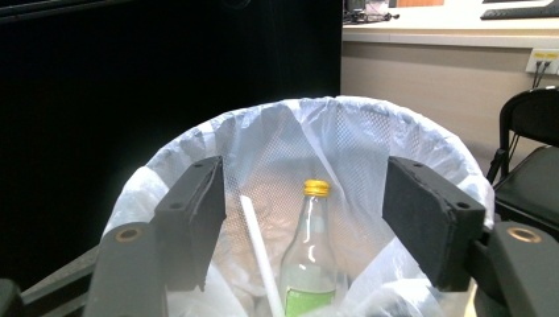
The picture puts point (317, 217) at a depth of twelve inches.
Point (253, 73) sits fifty-six inches from the camera.
Looking through the camera, point (63, 38) is about thirty-seven inches away.
Point (165, 153) has a depth from the camera of nine inches.
Measured from the camera, point (265, 159) is twelve inches away.
